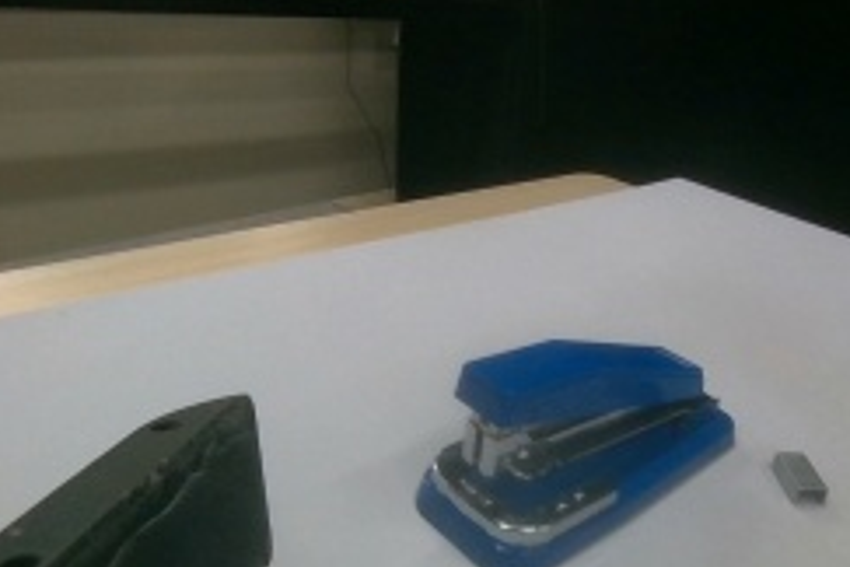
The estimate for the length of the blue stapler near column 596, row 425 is 111 mm.
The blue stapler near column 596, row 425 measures 70 mm across.
